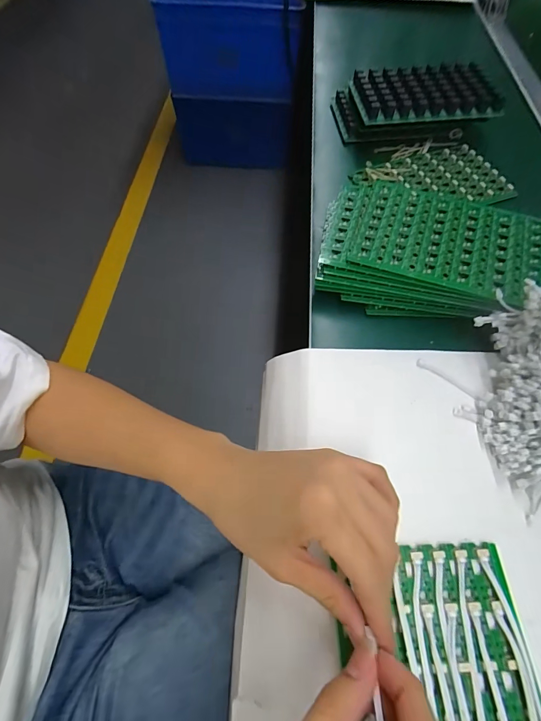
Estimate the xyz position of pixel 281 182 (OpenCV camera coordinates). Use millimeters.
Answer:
(57, -889, 1715)

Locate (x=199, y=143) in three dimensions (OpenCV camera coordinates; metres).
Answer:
(-0.346, -1.060, 1.672)

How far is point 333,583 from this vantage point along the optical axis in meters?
0.195

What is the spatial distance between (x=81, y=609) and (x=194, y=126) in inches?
73.24

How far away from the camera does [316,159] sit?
47.6cm

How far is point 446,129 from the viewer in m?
0.460

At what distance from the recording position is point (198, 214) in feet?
6.501

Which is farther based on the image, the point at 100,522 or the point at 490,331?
the point at 100,522

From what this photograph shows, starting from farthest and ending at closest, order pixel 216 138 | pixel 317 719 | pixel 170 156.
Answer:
pixel 170 156 > pixel 216 138 > pixel 317 719

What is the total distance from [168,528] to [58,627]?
11.8 cm

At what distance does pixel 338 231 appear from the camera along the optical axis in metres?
0.352

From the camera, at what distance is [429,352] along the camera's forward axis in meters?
0.328

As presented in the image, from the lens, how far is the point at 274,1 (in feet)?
3.575

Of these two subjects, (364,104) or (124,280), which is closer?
(364,104)

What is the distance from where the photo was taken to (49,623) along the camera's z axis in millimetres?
286

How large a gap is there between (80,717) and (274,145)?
5.931 ft

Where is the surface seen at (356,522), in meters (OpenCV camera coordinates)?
(0.046, 0.086, 0.182)

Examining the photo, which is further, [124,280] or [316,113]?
[124,280]

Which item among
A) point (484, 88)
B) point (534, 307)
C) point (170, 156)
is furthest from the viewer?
point (170, 156)

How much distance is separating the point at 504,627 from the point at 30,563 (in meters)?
0.370

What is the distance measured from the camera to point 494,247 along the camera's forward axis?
32.7cm

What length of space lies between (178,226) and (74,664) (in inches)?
81.51

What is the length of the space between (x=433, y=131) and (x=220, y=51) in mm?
1246
